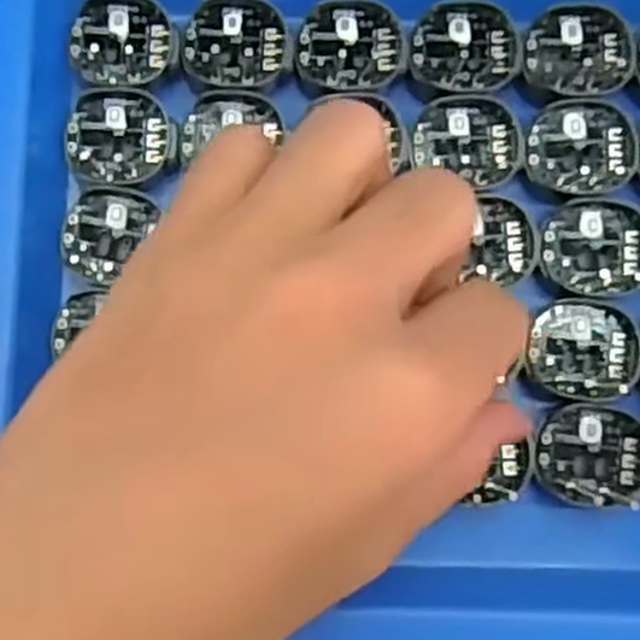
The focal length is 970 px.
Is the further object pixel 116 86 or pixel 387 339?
pixel 116 86

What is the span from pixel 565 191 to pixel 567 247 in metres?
0.015

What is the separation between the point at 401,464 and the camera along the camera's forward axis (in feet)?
0.526

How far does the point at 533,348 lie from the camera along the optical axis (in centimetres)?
24.8

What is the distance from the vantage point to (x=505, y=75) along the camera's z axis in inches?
10.00

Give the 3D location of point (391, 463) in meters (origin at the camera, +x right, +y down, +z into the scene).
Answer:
(0.011, 0.023, 0.160)

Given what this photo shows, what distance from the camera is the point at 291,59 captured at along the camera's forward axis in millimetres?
250

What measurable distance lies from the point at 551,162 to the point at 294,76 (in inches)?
2.76

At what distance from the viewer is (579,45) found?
0.839 ft

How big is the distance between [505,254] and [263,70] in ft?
0.258

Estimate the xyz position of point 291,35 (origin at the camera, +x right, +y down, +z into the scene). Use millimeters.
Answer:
(-8, -74, 250)

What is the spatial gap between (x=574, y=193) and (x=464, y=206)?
0.234ft

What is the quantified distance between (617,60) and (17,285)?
16.4 centimetres

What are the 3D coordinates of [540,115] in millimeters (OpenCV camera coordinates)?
(57, -54, 254)

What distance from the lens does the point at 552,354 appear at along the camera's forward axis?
24.9cm

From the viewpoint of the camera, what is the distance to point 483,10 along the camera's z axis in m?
0.253

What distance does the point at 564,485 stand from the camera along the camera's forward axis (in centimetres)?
24.6

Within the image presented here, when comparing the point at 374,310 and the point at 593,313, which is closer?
the point at 374,310

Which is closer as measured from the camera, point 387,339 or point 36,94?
point 387,339

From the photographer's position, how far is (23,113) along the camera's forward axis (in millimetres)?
232
